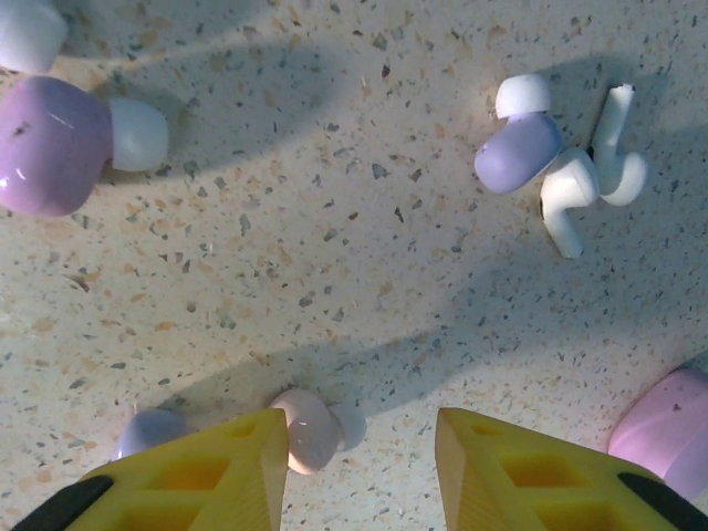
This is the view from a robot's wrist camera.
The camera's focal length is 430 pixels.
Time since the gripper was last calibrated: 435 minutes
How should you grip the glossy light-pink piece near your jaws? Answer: Gently, by its rounded body
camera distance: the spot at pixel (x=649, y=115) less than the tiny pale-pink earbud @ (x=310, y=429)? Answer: nope
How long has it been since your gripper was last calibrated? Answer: 435 minutes
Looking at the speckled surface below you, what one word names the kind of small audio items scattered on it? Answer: Earbuds
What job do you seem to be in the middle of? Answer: Probably picking up small scattered items
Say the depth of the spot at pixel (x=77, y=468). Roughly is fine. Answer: The camera is 9 centimeters from the spot at pixel (x=77, y=468).
